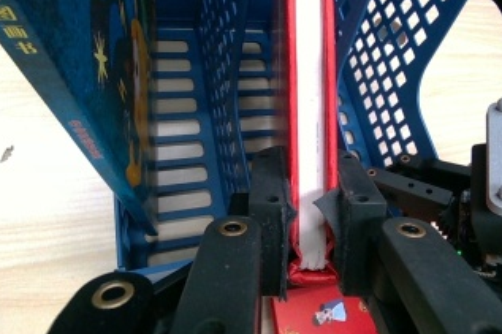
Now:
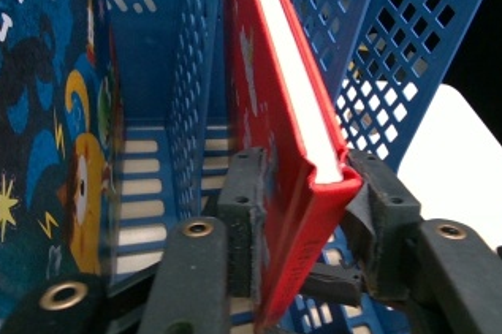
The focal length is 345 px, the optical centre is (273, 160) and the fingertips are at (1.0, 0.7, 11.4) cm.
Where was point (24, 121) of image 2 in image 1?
out of view
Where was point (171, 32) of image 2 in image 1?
out of view
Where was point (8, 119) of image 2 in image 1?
out of view
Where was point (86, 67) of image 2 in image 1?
out of view
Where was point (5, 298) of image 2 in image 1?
[107, 134]
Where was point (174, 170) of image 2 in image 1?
[206, 69]
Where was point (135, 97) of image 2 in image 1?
out of view
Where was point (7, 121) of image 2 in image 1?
out of view
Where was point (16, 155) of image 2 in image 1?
[103, 19]
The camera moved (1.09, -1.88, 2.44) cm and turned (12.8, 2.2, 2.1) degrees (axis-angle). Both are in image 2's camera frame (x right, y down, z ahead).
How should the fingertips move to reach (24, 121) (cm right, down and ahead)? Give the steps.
In image 1: out of view, so can't triangulate
Depth by eye ≈ 10.9 cm
Right of the camera = (x - centre x) · depth / focal length = (24 - 273) · 10.9 / 345 = -7.9 cm
Down from the camera = (y - centre y) · depth / focal length = (121 - 160) · 10.9 / 345 = -1.2 cm
Offset = (right, down, depth) - fingertips = (-7.9, -1.2, 10.9) - (1.0, 0.7, 11.4) = (-8.9, -1.9, -0.5) cm
Between the fingers? no
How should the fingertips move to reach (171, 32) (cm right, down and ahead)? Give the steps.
In image 1: out of view, so can't triangulate
Depth by eye ≈ 27.6 cm
Right of the camera = (x - centre x) · depth / focal length = (171 - 273) · 27.6 / 345 = -8.2 cm
Down from the camera = (y - centre y) · depth / focal length = (32 - 160) · 27.6 / 345 = -10.2 cm
Offset = (right, down, depth) - fingertips = (-8.2, -10.2, 27.6) - (1.0, 0.7, 11.4) = (-9.2, -10.9, 16.2) cm
Between the fingers? no
